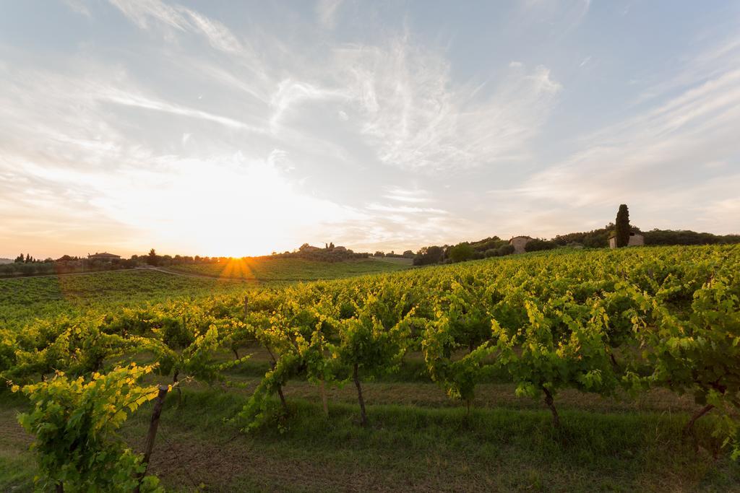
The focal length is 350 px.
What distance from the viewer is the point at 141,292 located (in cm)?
4925

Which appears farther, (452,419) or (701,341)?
(452,419)

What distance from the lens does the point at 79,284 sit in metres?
49.2

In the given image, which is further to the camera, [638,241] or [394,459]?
[638,241]

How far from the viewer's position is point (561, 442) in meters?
7.30

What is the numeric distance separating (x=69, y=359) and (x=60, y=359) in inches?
18.3

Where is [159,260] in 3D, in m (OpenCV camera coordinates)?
(-42.87, 2.94, 70.69)

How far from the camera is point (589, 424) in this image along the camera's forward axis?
297 inches

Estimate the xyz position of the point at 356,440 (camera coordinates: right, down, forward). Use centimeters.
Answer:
(-32, 462, 826)

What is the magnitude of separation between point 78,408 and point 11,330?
18706mm

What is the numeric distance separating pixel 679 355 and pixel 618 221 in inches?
2080

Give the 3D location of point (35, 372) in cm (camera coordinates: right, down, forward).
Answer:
(-1245, 467, 1291)

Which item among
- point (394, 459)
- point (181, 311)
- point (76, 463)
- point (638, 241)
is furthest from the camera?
point (638, 241)

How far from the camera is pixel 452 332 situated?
11086mm

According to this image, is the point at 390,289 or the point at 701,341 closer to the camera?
the point at 701,341

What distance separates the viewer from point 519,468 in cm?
682

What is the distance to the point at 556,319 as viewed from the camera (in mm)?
8875

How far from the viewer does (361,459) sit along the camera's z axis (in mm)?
7547

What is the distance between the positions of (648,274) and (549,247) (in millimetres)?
49462

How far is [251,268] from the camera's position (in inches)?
2980

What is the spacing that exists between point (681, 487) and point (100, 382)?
9.36 metres

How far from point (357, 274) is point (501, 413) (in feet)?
209

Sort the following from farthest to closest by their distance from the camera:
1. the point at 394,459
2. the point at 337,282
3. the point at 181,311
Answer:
the point at 337,282, the point at 181,311, the point at 394,459
